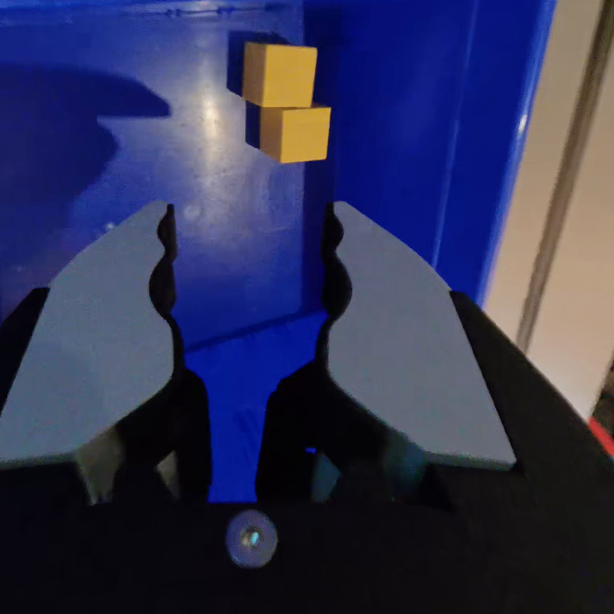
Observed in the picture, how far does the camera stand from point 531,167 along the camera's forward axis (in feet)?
1.096

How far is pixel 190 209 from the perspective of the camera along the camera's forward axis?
0.217 metres

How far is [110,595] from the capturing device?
49mm

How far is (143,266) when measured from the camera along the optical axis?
0.310 feet

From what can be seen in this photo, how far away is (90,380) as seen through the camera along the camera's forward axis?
72 mm

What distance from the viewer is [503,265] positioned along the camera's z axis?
381mm

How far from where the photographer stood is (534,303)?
17.16 inches

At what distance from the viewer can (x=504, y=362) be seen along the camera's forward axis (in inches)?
3.35

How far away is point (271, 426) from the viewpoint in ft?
0.532
